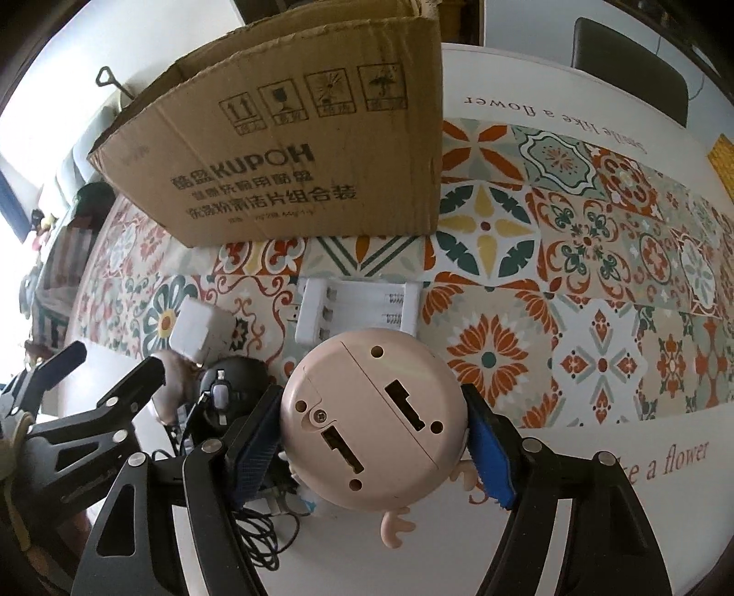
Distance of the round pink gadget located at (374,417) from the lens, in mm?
It's about 85 millimeters away.
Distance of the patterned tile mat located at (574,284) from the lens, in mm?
It's about 167 millimeters away.
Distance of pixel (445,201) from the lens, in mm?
It's about 204 millimeters away.
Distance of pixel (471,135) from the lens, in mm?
It's about 224 millimeters away.
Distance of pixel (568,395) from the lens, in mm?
It's about 147 millimeters away.
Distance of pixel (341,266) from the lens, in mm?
It's about 201 millimeters away.
